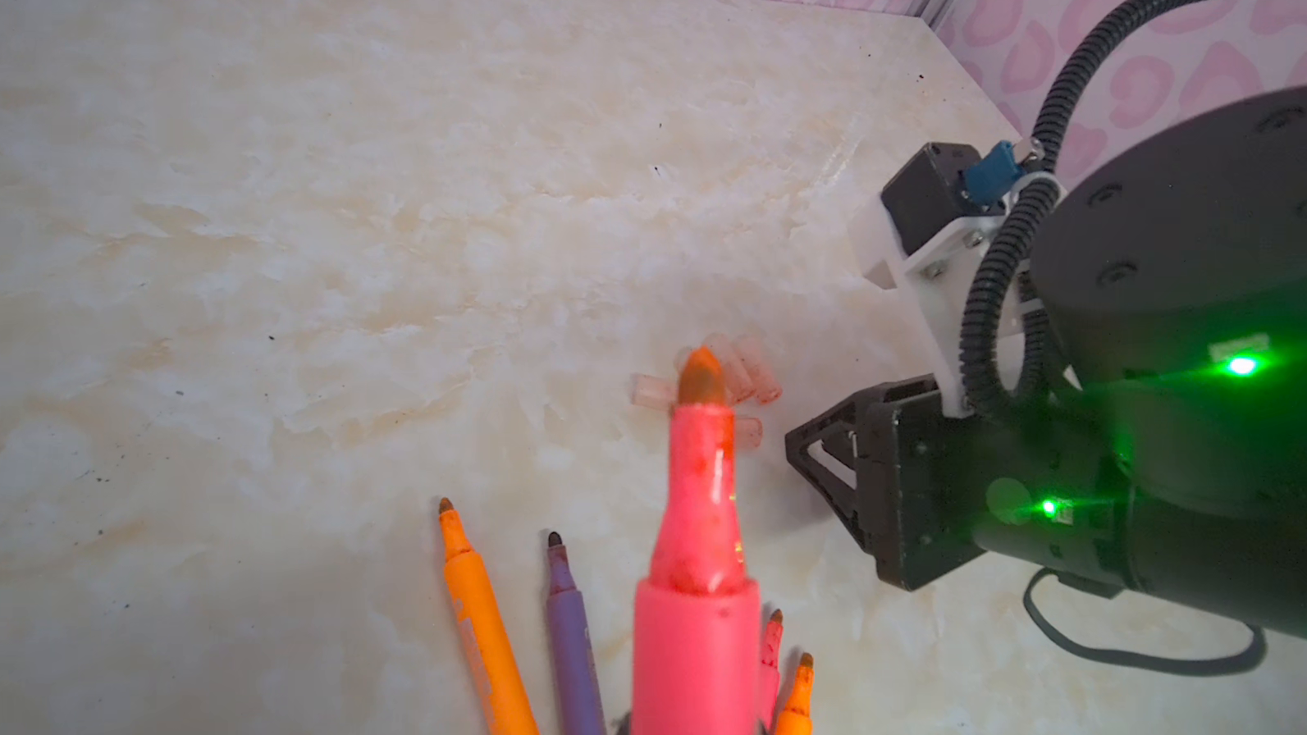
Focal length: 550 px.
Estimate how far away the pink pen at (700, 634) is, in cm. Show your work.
True size ≈ 1.5 cm
Edges: (634, 632), (758, 636)
Size in pixels = √((758 − 634)² + (636 − 632)²) = 124 px
Distance from the camera = focal length × true size / size in pixels = 550 × 1.5 / 124 = 6.7 cm
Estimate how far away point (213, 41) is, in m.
0.312
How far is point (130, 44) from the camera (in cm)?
29.4
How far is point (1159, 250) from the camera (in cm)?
10.5
